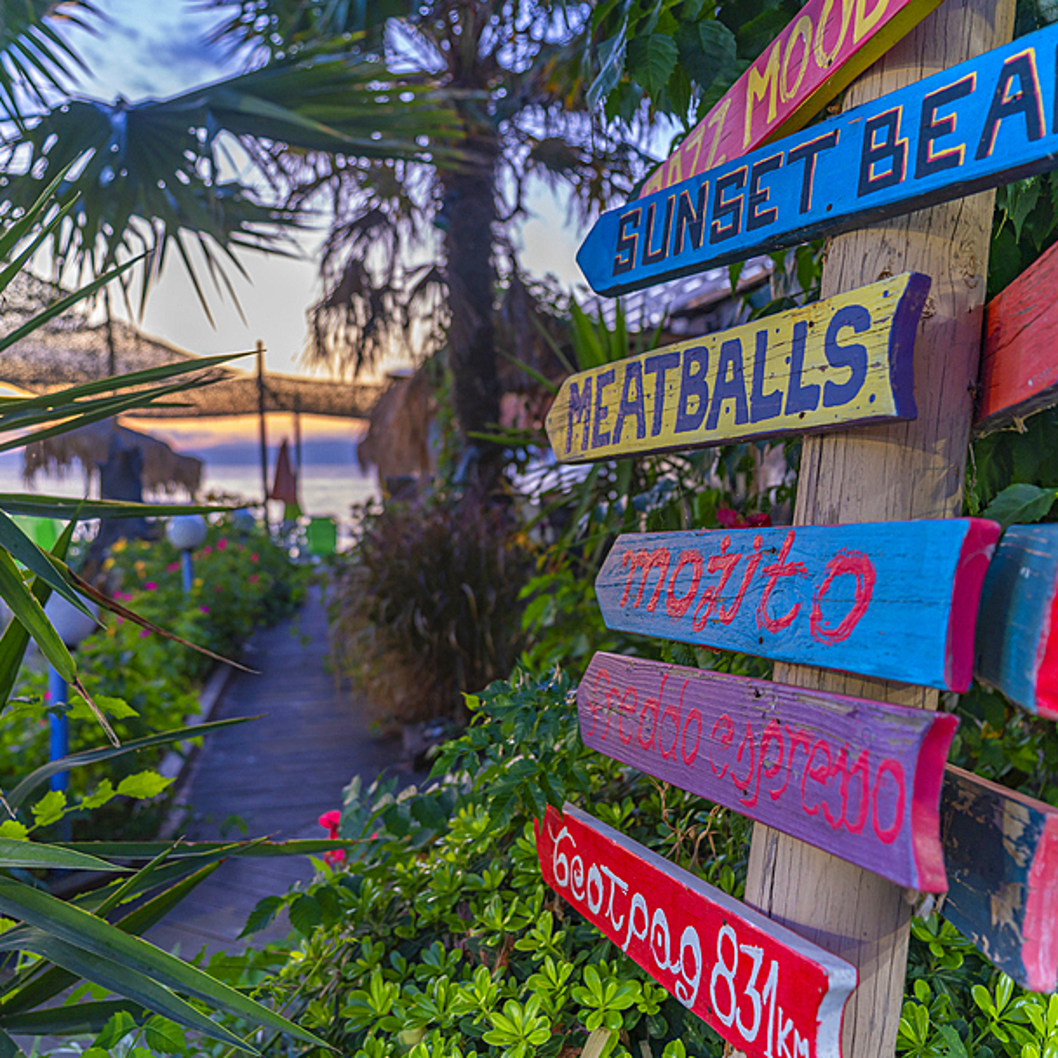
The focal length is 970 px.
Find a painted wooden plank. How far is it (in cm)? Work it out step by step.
Position in the image: (811, 594)
Edge pixels: (595, 583), (975, 601)
Apparent span = √((975 - 595)² + (601 - 583)²) = 380 px
Actual span ≈ 43.6 cm
Depth = focal length · actual span / apparent span = 970 · 43.6 / 380 = 111.3 cm
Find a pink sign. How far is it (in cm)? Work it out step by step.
Position in the image: (783, 757)
Edge pixels: (578, 688), (933, 810)
Apparent span = √((933 - 578)² + (810 - 688)²) = 375 px
Actual span ≈ 43.4 cm
Depth = focal length · actual span / apparent span = 970 · 43.4 / 375 = 112.3 cm
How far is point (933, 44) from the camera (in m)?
1.133
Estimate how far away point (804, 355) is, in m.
1.133
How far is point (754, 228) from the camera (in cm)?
118.0
